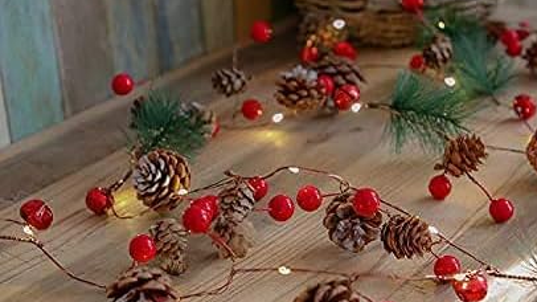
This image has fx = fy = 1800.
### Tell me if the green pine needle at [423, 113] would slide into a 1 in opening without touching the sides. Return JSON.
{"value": false}

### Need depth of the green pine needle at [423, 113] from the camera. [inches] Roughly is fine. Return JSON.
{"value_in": 45}

